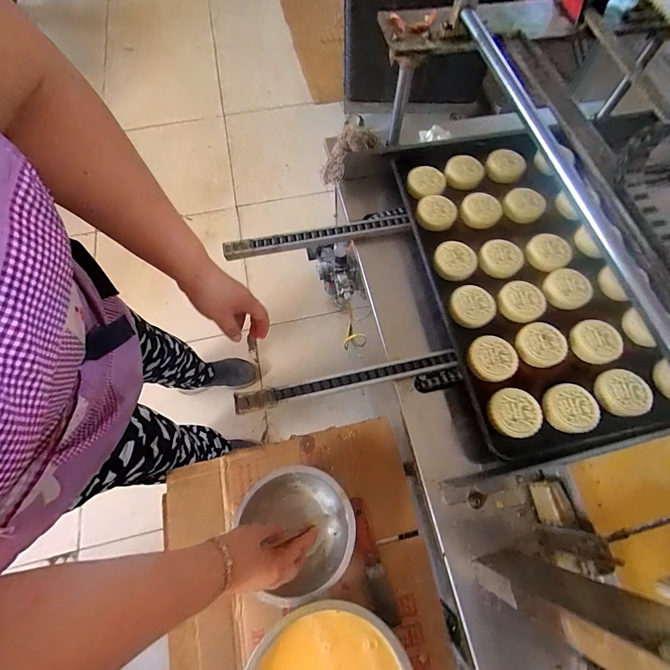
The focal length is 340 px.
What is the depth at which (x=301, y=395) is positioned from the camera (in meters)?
0.53

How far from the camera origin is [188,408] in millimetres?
1207

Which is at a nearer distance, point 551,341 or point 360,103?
point 551,341

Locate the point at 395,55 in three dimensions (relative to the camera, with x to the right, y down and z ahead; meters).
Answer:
(0.102, -0.465, 0.556)

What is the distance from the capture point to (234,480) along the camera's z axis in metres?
0.63

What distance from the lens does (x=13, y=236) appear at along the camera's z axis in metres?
0.22

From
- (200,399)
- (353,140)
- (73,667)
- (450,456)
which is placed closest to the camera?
(73,667)

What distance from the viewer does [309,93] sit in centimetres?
188.5

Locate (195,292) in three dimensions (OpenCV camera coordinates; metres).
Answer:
(-0.177, -0.055, 0.446)

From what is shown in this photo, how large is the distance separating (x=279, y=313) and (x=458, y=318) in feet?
2.87

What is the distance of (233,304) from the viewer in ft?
1.56

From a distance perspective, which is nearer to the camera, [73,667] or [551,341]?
[73,667]

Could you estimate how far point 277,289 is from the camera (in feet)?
4.29

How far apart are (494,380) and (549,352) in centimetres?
9.9

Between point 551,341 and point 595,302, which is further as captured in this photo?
point 595,302

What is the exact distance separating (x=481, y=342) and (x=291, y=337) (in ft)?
2.91

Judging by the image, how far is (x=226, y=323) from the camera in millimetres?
482

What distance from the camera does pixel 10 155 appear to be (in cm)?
21.8

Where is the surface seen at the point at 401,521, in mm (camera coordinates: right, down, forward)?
(116, 319, 588)

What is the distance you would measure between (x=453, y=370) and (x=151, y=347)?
2.122 feet

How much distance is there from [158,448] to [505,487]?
2.044 ft

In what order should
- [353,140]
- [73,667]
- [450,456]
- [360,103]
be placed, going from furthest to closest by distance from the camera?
[360,103] > [353,140] > [450,456] > [73,667]

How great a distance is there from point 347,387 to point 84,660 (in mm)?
376
